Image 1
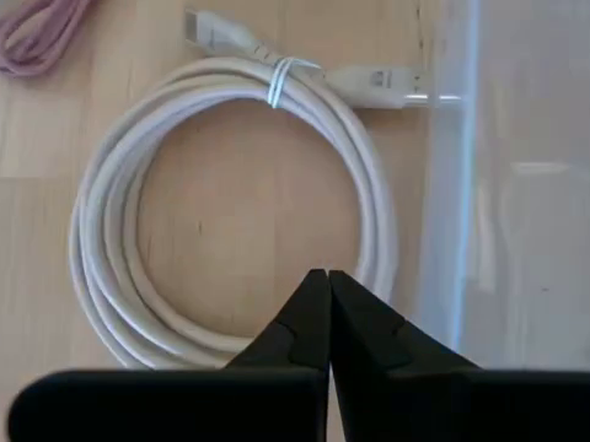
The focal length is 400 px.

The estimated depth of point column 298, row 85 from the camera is 0.160 m.
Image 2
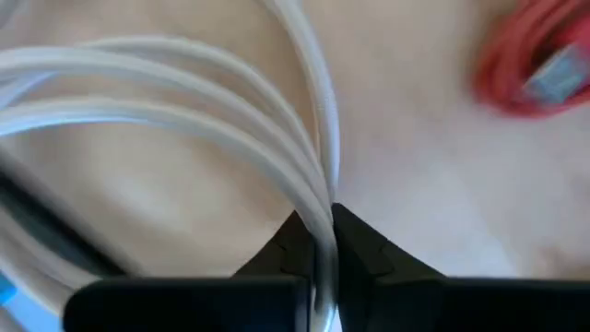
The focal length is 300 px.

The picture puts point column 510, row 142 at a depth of 0.109 m.
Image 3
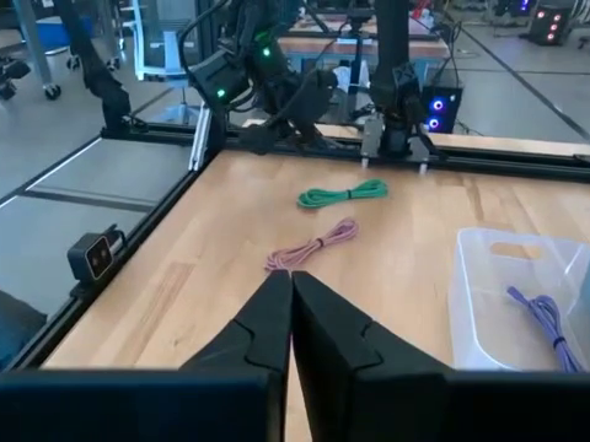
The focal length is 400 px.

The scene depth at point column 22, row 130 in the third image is 3.000 m.
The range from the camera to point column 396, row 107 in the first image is 0.166 m.
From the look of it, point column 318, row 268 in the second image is 0.083 m from the camera.
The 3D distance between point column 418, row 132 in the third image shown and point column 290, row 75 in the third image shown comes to 0.307 m.
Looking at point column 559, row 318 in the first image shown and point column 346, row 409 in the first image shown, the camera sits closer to point column 346, row 409 in the first image shown.
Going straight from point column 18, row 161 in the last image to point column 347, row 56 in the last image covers 2.260 m.
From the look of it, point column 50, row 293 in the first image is 0.184 m from the camera.
